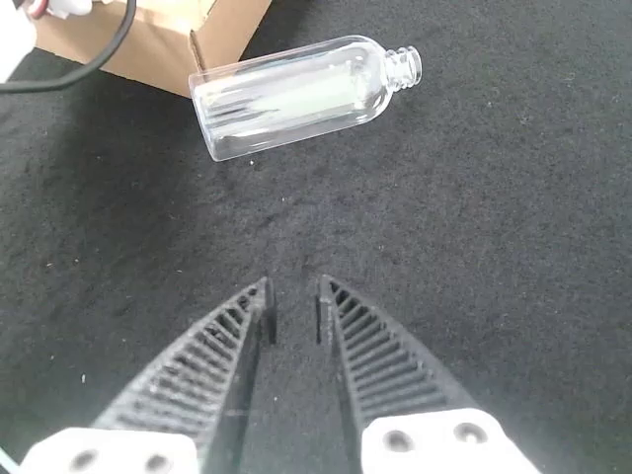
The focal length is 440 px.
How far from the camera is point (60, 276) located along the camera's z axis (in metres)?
0.208

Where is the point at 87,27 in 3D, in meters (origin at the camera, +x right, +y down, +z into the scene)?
(-0.119, -0.106, 0.224)

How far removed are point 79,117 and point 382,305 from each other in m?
0.190

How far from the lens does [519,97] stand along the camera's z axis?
244 mm

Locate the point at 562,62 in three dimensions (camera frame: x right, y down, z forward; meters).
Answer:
(0.136, -0.099, 0.254)

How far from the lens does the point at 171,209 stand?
0.220 metres

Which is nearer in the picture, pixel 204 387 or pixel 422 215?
pixel 204 387

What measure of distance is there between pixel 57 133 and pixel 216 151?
0.300ft

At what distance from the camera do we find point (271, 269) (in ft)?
0.684

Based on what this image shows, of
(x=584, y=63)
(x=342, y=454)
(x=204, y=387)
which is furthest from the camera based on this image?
(x=584, y=63)

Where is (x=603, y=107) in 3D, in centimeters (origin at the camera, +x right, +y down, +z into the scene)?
(15.2, -7.1, 24.2)

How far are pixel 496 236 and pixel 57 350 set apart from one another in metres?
0.206

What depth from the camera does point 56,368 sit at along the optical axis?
19.2 centimetres

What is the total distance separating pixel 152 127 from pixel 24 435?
0.507 feet

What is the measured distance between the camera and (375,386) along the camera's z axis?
0.309ft

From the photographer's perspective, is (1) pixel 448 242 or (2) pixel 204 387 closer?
(2) pixel 204 387

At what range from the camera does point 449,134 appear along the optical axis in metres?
0.236

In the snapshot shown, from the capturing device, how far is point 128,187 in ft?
0.739

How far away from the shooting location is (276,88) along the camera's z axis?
20.5 centimetres

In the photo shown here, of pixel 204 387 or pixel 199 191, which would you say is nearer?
pixel 204 387

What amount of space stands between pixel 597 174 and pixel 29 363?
0.927 feet

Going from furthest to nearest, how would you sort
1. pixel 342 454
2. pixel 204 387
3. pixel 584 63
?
pixel 584 63
pixel 342 454
pixel 204 387
